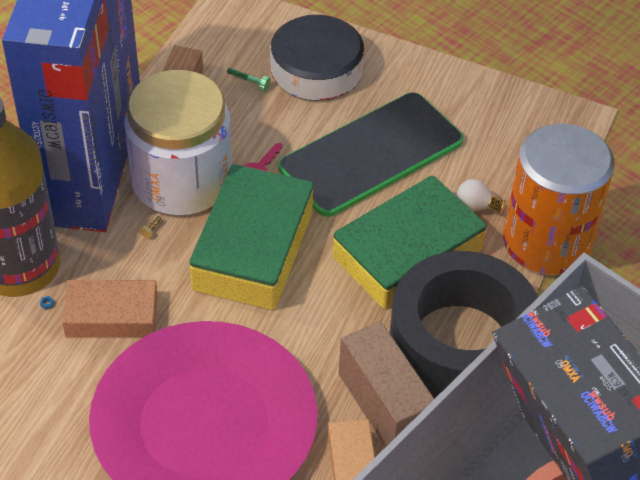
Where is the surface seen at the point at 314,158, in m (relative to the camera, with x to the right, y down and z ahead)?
(-0.005, -0.071, 1.221)

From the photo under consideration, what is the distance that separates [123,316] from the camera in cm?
109.5

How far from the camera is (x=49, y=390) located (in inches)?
42.30

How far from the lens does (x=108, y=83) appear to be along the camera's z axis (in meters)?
1.119

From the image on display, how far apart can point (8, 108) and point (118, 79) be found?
158mm

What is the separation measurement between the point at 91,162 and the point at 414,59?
1.167 feet

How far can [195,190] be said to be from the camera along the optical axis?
1160mm

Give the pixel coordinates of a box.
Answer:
(381, 380)

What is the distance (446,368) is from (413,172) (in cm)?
24.0

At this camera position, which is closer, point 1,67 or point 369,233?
point 369,233

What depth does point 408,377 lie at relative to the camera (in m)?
1.030

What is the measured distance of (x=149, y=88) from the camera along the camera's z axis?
1.146m

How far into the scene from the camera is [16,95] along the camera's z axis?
1.056m

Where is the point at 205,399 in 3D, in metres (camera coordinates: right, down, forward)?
(-0.087, 0.121, 1.068)

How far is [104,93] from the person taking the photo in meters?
1.109

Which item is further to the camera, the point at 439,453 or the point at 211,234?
the point at 211,234

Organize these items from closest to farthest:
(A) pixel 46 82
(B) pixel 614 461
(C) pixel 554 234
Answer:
(B) pixel 614 461
(A) pixel 46 82
(C) pixel 554 234

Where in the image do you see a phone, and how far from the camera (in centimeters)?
(372,152), 122.7 centimeters

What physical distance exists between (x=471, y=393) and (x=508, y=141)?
1.273ft
